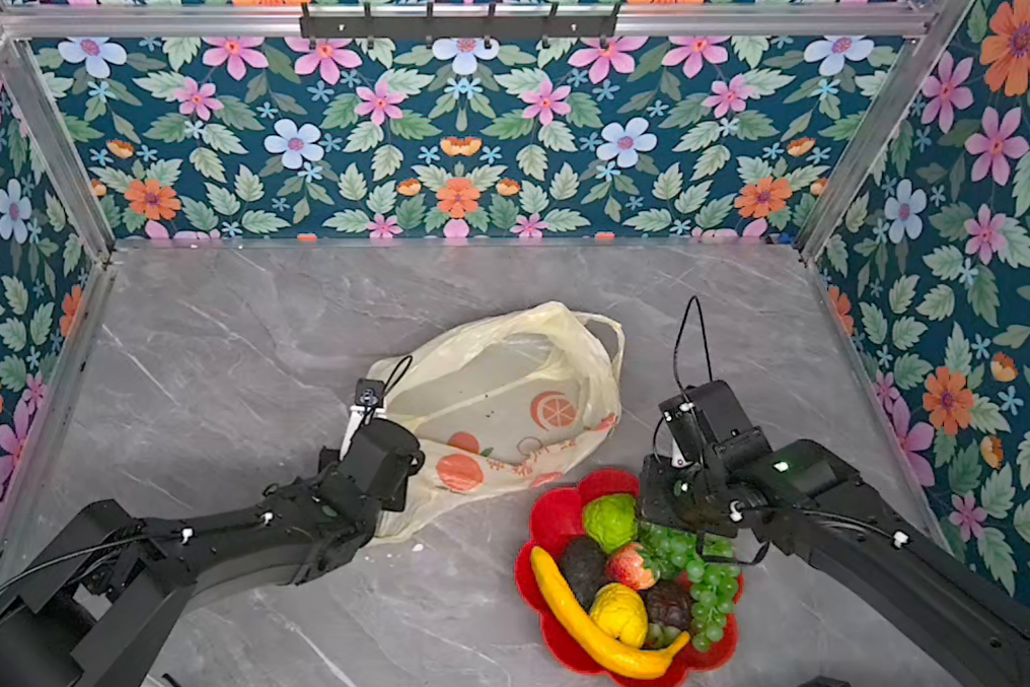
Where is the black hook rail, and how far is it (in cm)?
(602, 29), 94.3 cm
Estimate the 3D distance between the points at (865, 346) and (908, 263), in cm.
15.2
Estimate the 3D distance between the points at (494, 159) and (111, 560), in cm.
82.7
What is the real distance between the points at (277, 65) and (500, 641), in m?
0.79
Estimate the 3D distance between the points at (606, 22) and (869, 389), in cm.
67.1
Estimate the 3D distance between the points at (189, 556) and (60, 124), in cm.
82.1
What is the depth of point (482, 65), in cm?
102.3
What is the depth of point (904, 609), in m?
0.50
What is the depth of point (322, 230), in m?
1.26
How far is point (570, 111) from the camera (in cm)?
108.5
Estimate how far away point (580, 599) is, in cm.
82.0
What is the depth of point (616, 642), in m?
0.79
